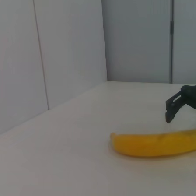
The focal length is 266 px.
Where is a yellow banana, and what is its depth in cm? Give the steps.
Position in the image: (161, 144)
Endpoints: (161, 134), (162, 156)
Size in pixels = √((162 - 161)² + (156 - 134)²) = 22 px
Physical size ≈ 3.7 cm
Depth = focal length × physical size / size in pixels = 266 × 3.7 / 22 = 44.7 cm
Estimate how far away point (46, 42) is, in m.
0.71
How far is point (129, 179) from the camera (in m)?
0.39
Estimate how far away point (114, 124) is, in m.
0.59
